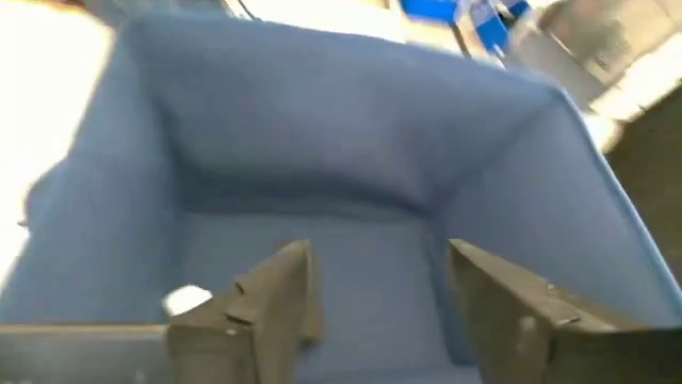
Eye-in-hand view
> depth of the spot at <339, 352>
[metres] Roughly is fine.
0.40
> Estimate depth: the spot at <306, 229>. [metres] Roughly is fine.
0.45
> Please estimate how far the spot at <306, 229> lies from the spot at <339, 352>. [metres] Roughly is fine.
0.15
